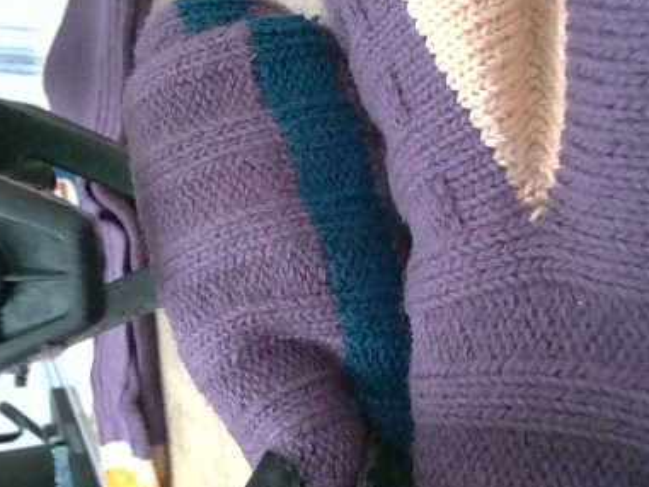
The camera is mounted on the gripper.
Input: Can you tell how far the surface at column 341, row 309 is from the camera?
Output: 0.090 m
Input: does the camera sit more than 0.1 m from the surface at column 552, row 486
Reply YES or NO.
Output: NO
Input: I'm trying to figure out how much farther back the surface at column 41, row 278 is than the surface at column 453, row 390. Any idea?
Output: 0.029 m
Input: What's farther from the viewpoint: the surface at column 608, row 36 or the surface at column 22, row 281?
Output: The surface at column 22, row 281
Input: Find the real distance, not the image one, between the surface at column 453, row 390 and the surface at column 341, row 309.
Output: 0.020 m
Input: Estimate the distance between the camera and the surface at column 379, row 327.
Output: 0.090 m
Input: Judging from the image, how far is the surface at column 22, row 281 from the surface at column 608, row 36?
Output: 0.091 m
